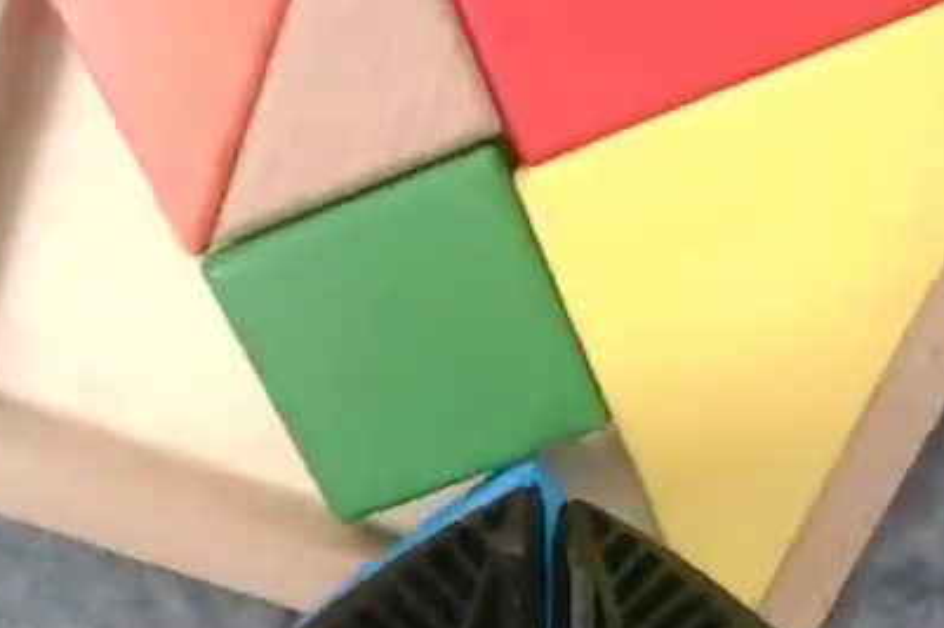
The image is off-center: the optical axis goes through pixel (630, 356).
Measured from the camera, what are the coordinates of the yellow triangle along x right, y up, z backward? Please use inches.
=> (0.5, 0.5, -4.7)
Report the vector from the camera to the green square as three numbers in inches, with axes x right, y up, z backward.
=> (-1.0, 0.2, -4.6)
